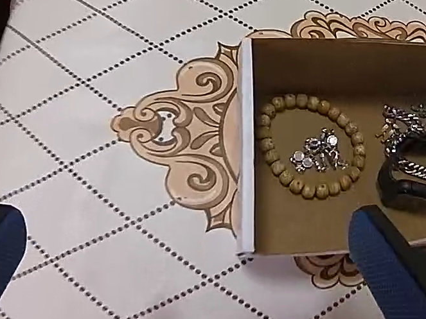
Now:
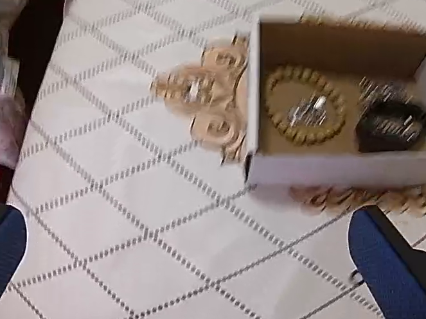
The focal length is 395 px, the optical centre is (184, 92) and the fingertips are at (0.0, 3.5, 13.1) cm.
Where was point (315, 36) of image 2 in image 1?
[324, 52]
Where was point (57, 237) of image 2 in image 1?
out of view
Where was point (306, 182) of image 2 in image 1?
[315, 252]
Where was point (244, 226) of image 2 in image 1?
[238, 308]
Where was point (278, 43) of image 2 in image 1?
[277, 63]
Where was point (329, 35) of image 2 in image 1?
[342, 51]
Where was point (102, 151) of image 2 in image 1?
[57, 215]
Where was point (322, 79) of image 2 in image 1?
[334, 108]
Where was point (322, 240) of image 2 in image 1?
out of view
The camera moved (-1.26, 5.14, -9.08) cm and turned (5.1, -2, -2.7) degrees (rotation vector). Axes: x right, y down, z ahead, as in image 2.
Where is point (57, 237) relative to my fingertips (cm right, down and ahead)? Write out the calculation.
Same point in image 1: out of view, so can't triangulate
Depth by eye ~ 30.0 cm
Right of the camera ~ -10.6 cm
Down from the camera ~ 12.0 cm
From the fingertips = (right, down, depth) - fingertips = (-10.6, 12.0, 30.0) - (0.0, 3.5, 13.1) = (-10.6, 8.5, 16.9) cm
If I closed now, would that point be between the fingertips? no
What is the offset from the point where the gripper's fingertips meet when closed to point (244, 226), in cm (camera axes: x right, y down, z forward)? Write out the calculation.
Same point in image 1: (238, 308)
Lens distortion: too large to triangulate
Depth by eye ~ 29.6 cm
Right of the camera ~ 4.7 cm
Down from the camera ~ 10.5 cm
From the fingertips = (right, down, depth) - fingertips = (4.7, 10.5, 29.6) - (0.0, 3.5, 13.1) = (4.7, 7.0, 16.5) cm
If I closed now, would that point be between the fingertips? no
